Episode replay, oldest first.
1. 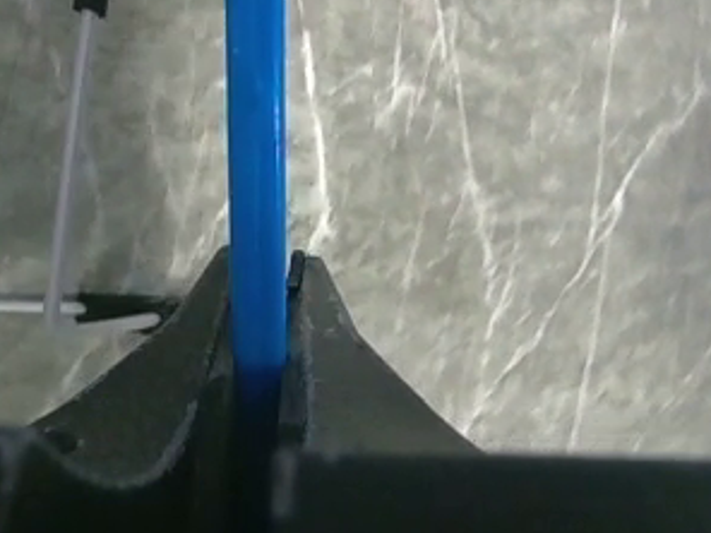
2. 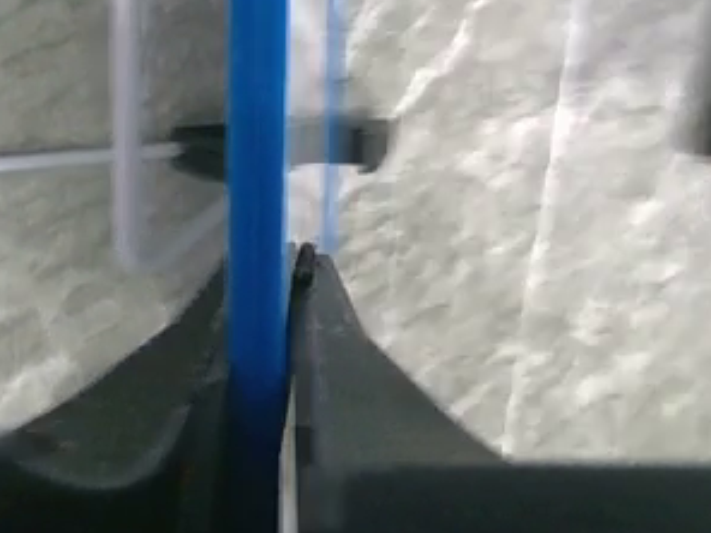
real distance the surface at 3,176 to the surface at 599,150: 25.0 cm.
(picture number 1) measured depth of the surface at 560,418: 61.7 cm.
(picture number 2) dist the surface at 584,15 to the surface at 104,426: 34.0 cm.
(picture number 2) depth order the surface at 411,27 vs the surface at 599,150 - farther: The surface at 599,150.
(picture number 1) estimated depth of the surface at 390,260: 50.0 cm.
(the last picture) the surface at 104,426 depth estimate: 8.0 cm.
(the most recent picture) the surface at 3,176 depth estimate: 26.9 cm.
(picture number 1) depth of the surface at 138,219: 39.5 cm.
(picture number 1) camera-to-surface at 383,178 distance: 49.1 cm.
